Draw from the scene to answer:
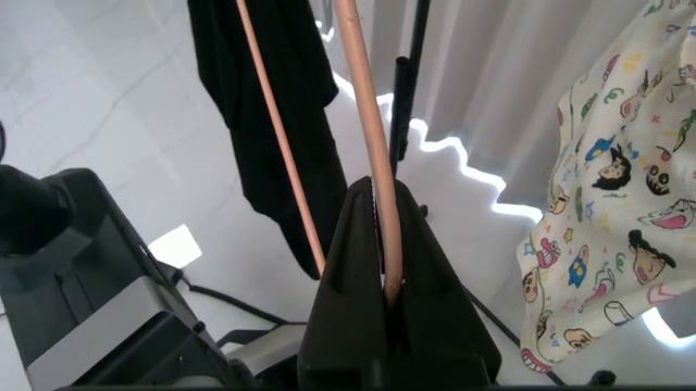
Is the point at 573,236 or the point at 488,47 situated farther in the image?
the point at 488,47

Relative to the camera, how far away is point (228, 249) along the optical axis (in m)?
1.27

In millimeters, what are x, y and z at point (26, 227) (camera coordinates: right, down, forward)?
(-360, 35, 387)

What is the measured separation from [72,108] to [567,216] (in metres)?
2.13

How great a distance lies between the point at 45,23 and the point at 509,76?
2643mm

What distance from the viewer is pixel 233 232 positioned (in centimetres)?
129.6

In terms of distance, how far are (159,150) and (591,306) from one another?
1.60m

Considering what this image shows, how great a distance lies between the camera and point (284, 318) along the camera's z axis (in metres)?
1.13

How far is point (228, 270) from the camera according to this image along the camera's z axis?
1230 millimetres

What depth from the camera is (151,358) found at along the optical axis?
36.1 cm

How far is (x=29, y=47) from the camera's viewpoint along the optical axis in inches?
79.01

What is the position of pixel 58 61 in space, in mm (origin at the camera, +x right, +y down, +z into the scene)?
(-1605, -752, 1913)

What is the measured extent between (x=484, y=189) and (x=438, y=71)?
0.47m

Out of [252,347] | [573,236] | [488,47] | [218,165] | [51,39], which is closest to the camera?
[573,236]

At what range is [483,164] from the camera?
1.36 meters

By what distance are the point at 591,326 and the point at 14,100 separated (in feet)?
8.38

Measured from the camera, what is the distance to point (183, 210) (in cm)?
136.3

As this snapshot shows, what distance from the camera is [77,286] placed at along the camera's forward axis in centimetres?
38.7

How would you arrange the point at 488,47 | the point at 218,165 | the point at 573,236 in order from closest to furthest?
the point at 573,236
the point at 488,47
the point at 218,165

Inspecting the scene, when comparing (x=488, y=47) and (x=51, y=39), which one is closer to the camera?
(x=488, y=47)

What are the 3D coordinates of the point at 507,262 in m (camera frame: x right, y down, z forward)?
(0.553, 0.228, 1.204)

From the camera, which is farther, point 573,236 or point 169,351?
point 573,236

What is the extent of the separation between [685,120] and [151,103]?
1.87 metres
